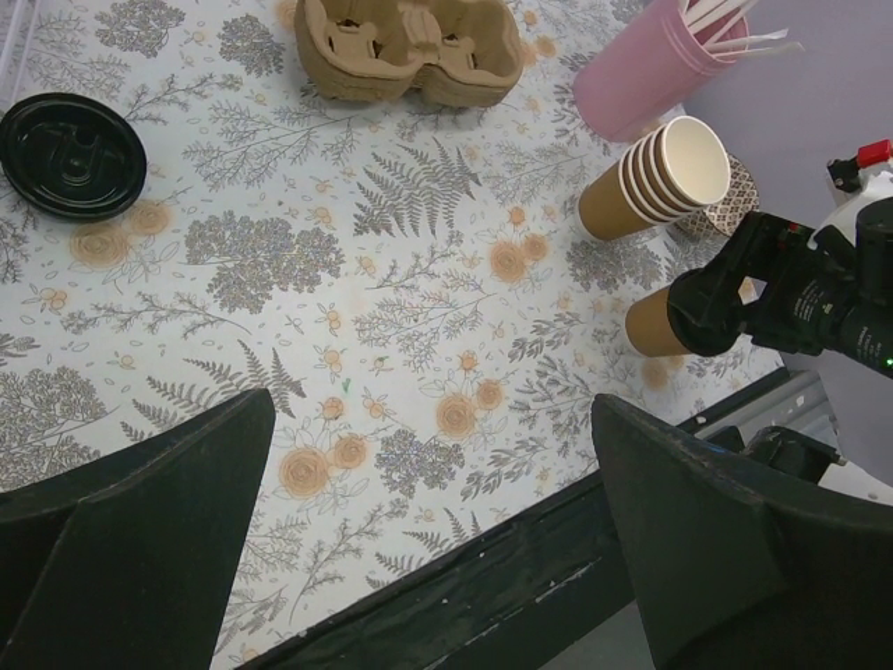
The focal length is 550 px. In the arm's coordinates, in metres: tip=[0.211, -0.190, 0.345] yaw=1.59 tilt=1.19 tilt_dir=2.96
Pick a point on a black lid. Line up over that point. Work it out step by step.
Black lid: at (73, 157)
Going straight down, the gripper lands at: (252, 458)
Gap right in the picture ≈ -0.152 m
Gap up in the picture ≈ 0.213 m
Picture right, in the arm's axes = (cos(yaw), sin(yaw)) = (cos(1.59), sin(1.59)) = (-0.019, 1.000)
Picture up, in the arm's axes = (-sin(yaw), cos(yaw)) = (-1.000, -0.019)
Move = gap right × picture right + gap up × picture up = -0.152 × (-0.019, 1.000) + 0.213 × (-1.000, -0.019) = (-0.210, -0.156) m
Target = tip + move = (0.211, -0.190) + (-0.210, -0.156) = (0.001, -0.346) m
Length of the move = √((-0.210)² + (-0.156)²) = 0.262 m
Lined up before the move (within 0.02 m)? 0.262 ≥ 0.02, so no
